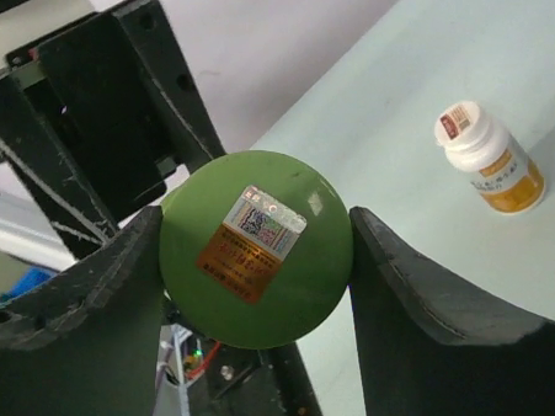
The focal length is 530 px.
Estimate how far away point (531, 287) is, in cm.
40.0
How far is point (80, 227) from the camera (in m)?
0.24
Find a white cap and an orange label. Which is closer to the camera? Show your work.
White cap: pixel (463, 128), depth ≈ 39.3 cm
Orange label: pixel (241, 266), depth ≈ 12.2 cm
Comparison: 12.2 < 39.3
Answer: orange label
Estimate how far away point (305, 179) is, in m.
0.13
